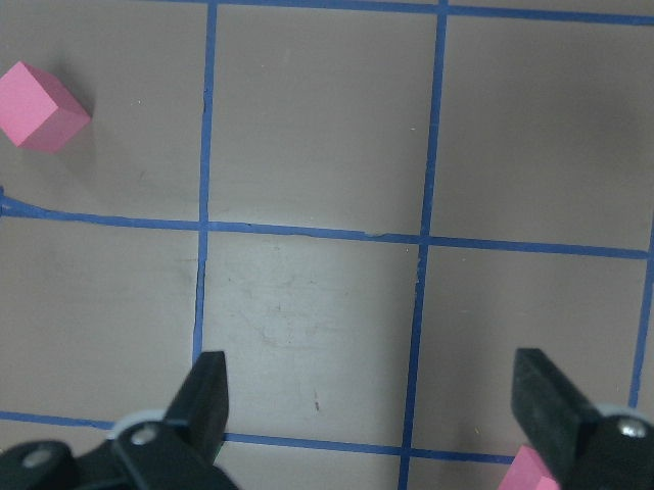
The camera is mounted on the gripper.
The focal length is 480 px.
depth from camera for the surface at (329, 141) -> 0.505 meters
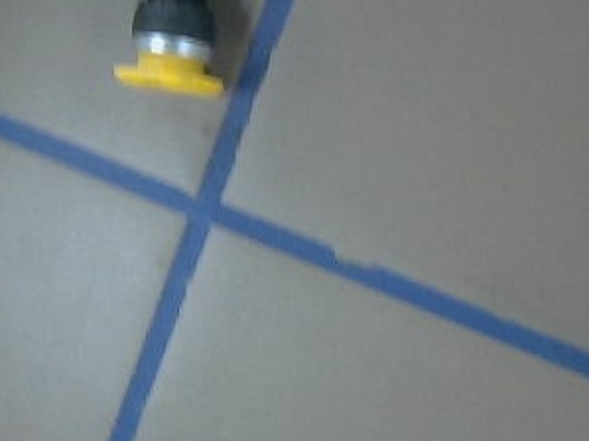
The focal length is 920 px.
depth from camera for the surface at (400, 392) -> 0.363 meters
